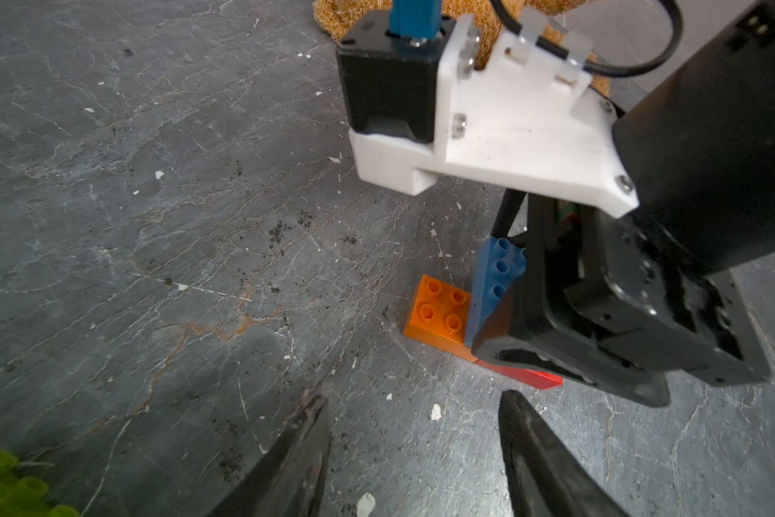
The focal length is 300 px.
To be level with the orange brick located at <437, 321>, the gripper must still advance 72 mm.
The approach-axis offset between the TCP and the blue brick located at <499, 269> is 91 mm.
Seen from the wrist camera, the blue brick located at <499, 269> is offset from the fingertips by 49 mm right.
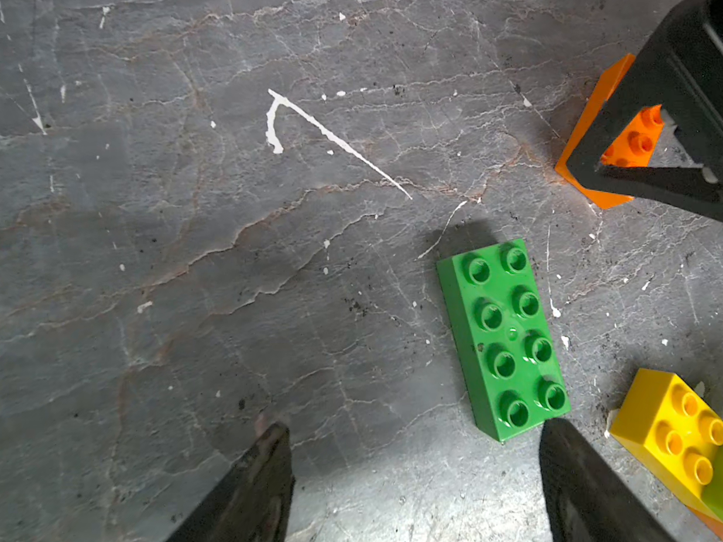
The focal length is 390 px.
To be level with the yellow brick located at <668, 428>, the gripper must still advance 41 mm.
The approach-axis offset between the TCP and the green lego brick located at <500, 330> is 51 mm.
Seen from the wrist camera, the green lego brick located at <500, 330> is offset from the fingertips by 30 mm right.
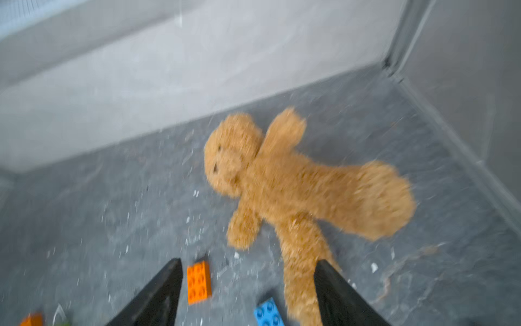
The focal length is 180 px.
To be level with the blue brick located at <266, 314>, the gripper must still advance 77 mm.
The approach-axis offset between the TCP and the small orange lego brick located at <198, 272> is 130 mm.
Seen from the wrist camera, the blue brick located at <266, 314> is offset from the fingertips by 20 mm right.
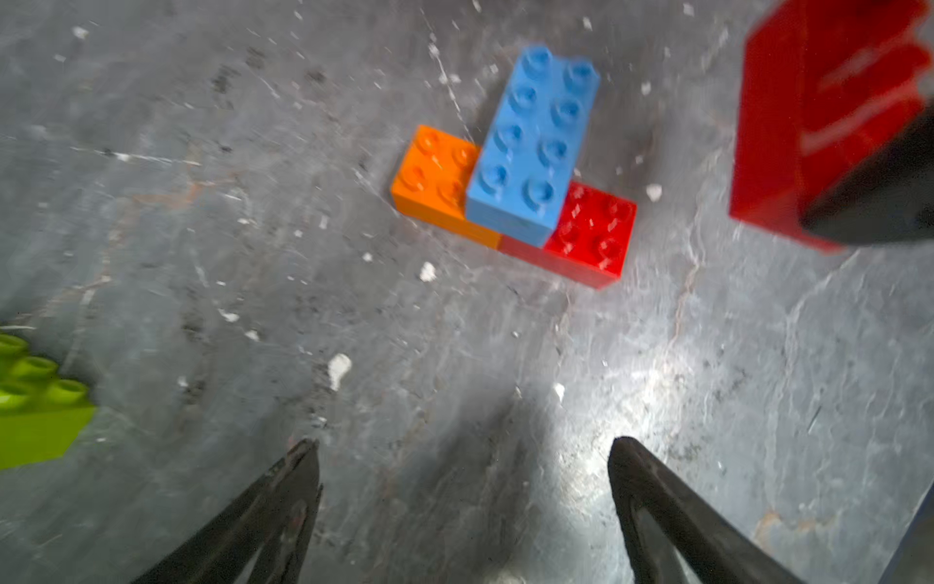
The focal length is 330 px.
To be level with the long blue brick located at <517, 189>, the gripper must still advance 52 mm.
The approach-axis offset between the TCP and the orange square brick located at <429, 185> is 72 mm.
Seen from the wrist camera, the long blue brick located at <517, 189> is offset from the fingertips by 18 mm right.
